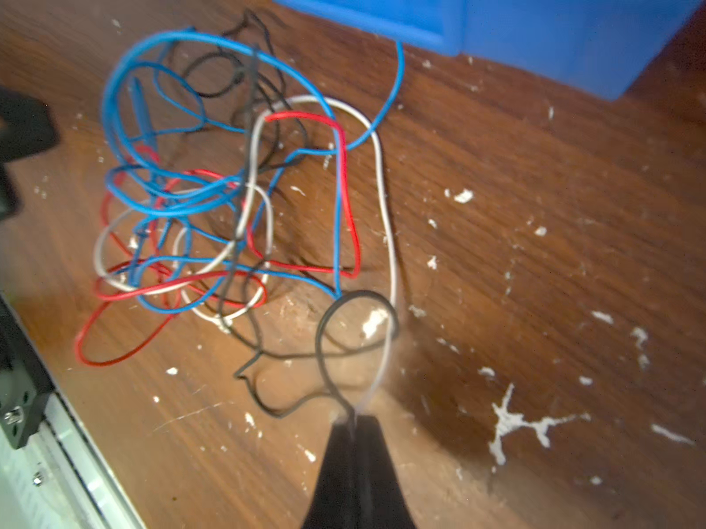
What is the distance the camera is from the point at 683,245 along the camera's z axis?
88mm

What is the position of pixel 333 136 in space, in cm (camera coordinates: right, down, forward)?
(-0.8, -5.1, 12.7)

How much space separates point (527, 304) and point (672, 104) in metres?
0.067

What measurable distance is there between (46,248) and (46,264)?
1.1 centimetres

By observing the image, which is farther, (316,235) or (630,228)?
(316,235)

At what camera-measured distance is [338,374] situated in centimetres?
12.6

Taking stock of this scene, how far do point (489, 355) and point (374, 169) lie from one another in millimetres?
78

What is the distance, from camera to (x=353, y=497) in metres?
0.064

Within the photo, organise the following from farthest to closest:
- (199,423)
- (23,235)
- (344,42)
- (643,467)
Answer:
(23,235)
(199,423)
(344,42)
(643,467)

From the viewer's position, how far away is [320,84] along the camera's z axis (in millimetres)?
130

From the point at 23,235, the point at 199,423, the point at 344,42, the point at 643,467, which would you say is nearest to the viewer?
the point at 643,467

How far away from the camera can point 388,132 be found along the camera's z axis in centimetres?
11.9

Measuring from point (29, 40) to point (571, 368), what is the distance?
39.0cm

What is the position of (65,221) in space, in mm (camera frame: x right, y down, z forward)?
(-203, -28, 201)

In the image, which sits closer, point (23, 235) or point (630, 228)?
point (630, 228)

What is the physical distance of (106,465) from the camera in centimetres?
18.6

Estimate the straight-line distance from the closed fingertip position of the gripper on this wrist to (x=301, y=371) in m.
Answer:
0.043

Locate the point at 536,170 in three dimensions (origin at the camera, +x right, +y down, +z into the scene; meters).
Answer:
(0.061, -0.029, 0.101)

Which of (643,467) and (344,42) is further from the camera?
(344,42)

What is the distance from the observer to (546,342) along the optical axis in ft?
0.327

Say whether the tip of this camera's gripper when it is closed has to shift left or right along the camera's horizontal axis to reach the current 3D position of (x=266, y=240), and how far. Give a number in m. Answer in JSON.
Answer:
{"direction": "left", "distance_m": 0.038}

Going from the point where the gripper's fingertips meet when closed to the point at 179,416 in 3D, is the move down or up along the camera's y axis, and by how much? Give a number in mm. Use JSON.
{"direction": "down", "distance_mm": 28}

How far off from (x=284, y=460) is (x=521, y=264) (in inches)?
4.97

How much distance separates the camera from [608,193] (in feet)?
0.310

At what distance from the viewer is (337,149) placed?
0.120 meters

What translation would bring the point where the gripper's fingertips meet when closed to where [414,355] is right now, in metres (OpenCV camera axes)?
(0.027, -0.018, 0.020)

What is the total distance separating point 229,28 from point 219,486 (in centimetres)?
21.9
